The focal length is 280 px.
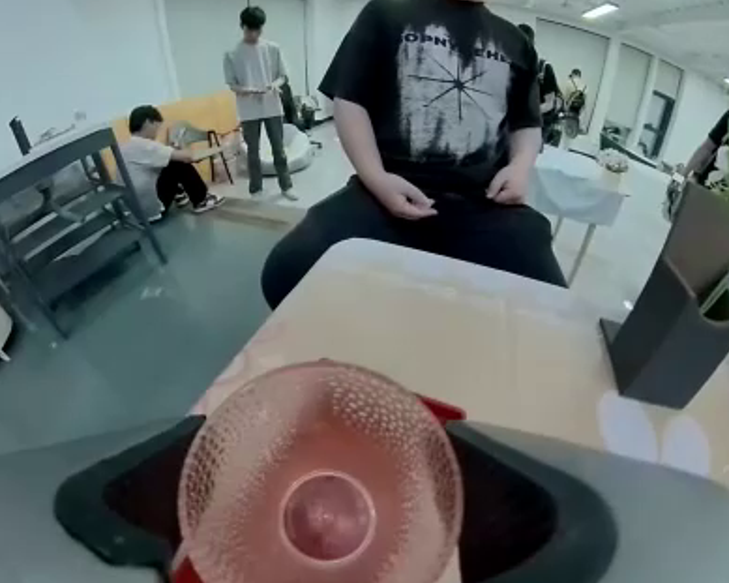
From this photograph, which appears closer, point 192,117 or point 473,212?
point 473,212

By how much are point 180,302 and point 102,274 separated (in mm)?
676

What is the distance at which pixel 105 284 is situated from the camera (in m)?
1.18

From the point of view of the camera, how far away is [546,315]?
0.25 metres

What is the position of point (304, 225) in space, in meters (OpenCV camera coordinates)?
(-0.121, -0.134, 0.557)

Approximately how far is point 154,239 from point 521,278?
1510 millimetres

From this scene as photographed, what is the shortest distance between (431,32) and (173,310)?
1.35 m

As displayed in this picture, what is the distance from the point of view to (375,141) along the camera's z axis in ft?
1.90

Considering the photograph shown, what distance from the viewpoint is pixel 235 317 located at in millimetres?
1116

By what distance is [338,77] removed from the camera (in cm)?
53.3

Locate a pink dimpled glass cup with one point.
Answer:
(323,484)

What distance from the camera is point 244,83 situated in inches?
63.58

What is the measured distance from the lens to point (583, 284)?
174.3cm

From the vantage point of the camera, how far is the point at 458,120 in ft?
1.71

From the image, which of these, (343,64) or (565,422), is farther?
(343,64)

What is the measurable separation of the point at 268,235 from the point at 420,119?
1.30 m

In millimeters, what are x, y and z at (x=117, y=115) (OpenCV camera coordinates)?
(-2109, -1533, 1639)

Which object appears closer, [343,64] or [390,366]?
[390,366]
